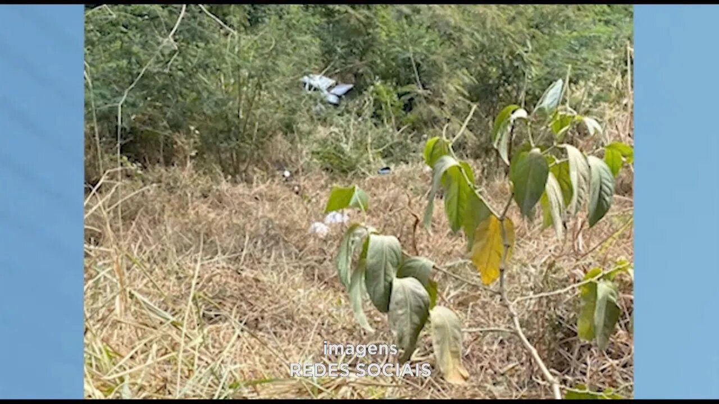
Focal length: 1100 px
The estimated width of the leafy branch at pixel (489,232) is 45 centimeters.
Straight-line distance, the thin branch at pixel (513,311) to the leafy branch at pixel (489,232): 13 centimeters.
